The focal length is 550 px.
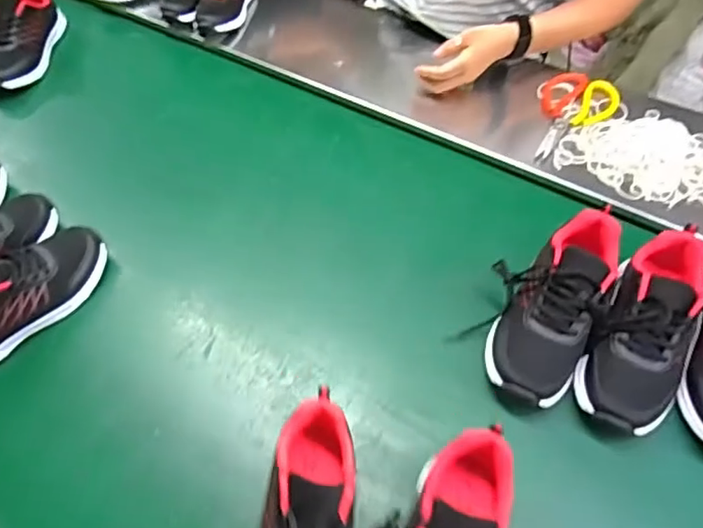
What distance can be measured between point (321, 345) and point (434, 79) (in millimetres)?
447

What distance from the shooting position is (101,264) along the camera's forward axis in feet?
2.308

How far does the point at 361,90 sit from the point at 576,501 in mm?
886

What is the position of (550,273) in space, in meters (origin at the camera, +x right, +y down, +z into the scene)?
(0.218, 0.012, 0.641)

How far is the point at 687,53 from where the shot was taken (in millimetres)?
1829

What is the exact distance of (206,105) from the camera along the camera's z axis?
0.964 meters

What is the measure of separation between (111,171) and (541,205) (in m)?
0.646

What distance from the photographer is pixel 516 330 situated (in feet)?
2.098

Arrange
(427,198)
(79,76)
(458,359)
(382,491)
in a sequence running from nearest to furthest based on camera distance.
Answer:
1. (382,491)
2. (458,359)
3. (427,198)
4. (79,76)

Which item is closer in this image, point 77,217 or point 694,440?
point 694,440

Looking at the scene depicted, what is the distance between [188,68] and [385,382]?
28.50 inches

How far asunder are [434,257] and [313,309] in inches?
7.21

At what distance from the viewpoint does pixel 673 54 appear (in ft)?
6.053

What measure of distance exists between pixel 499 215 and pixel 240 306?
0.375 m

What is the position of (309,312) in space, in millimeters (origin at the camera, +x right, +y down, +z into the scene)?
(-57, 64, 717)

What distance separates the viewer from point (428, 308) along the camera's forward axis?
2.378 ft

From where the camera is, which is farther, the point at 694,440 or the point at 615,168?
the point at 615,168

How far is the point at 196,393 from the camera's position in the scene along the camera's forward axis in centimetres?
63.5

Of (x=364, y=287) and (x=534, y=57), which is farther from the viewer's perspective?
(x=534, y=57)

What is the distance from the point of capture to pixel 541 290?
642 millimetres

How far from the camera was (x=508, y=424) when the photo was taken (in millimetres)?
617

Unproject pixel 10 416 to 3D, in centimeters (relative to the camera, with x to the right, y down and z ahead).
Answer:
(-40.8, 18.2, 60.3)

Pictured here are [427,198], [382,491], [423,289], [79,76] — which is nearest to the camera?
[382,491]
